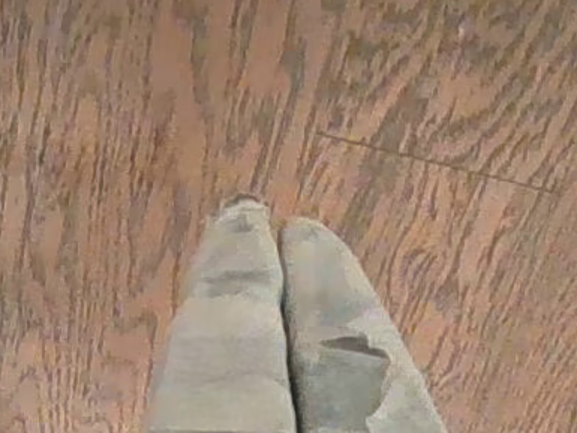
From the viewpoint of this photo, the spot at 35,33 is 49 centimeters away.
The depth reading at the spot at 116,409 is 54 centimeters.
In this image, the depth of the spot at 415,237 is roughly 54 centimeters.
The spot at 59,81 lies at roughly 50 centimeters from the camera.
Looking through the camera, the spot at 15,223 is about 51 centimeters away.
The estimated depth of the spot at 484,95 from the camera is 52 centimeters.
